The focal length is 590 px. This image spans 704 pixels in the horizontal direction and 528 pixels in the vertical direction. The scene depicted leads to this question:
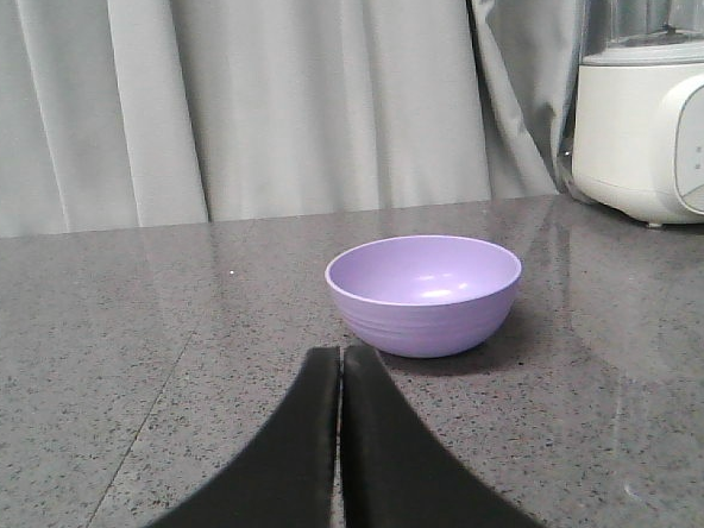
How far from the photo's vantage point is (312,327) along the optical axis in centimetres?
46.0

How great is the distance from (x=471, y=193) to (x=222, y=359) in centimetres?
46.6

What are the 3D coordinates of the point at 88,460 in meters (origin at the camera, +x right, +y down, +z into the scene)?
(-0.143, 0.107, 0.324)

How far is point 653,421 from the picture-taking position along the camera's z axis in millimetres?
319

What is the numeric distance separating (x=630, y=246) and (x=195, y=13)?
0.564 meters

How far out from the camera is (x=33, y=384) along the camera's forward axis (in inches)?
16.08

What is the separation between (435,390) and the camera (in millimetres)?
362

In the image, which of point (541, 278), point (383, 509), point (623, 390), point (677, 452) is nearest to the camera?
point (383, 509)

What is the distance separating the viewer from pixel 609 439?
1.012 feet

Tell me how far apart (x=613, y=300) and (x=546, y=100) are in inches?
15.58

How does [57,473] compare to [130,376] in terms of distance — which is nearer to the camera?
[57,473]

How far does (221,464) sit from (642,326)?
0.981 ft

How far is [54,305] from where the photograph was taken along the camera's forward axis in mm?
548

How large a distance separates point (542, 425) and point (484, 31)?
0.533 m

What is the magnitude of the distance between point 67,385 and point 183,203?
407mm

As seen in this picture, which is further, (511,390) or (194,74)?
(194,74)

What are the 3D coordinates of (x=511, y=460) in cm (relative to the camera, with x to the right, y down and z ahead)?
(7.9, 9.7, 29.7)

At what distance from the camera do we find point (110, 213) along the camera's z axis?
78.6 cm

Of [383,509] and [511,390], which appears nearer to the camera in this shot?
[383,509]

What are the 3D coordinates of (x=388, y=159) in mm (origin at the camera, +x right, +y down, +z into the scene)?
(49, -139, 778)

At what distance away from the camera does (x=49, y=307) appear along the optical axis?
54.2 centimetres

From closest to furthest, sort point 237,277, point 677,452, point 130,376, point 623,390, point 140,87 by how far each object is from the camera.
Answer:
1. point 677,452
2. point 623,390
3. point 130,376
4. point 237,277
5. point 140,87

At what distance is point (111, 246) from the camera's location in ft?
2.334
